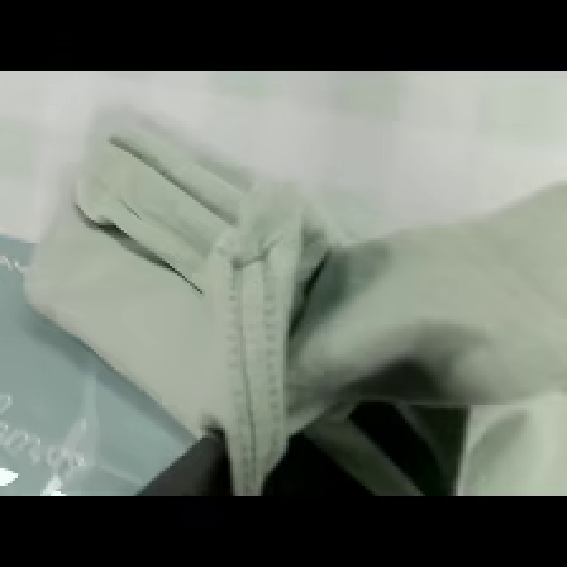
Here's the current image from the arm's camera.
How far away from the viewer does the spot at x=213, y=180 sit (centimeters)? 36.7 cm
How far away from the viewer does the spot at x=117, y=117 sit (centimeters)? 38.6 cm
How far away from the viewer does the spot at x=396, y=160 sit (centimeters)? 32.6 cm
How far away from the viewer does the spot at x=284, y=148 sit (centimeters)? 34.9 cm
How far away from the viewer does the spot at x=489, y=99 sit (centimeters)? 31.0 cm
How far away from the viewer does the spot at x=439, y=203 sit (centimeters)? 31.9 cm
